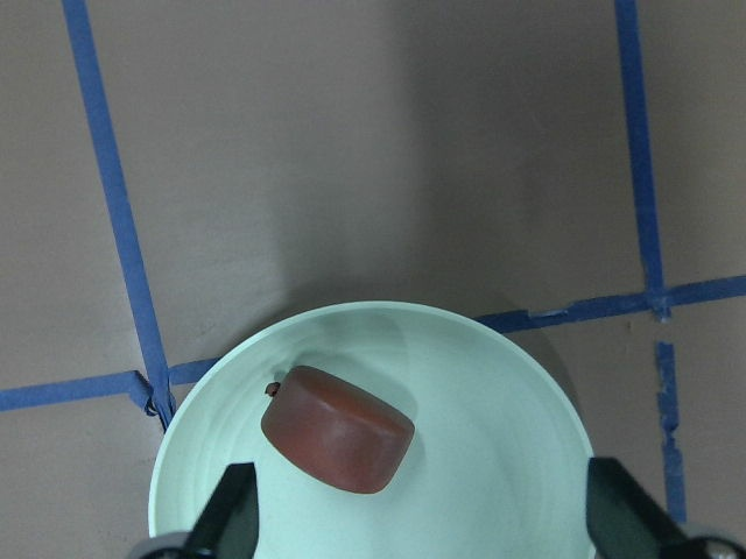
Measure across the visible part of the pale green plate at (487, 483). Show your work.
Actual size ≈ 17.5 cm
Opposite edges: (168, 430), (583, 430)
Apparent size = 583 - 168 = 415 px
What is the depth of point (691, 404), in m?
0.26
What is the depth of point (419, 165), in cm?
24.4
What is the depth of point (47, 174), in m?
0.24
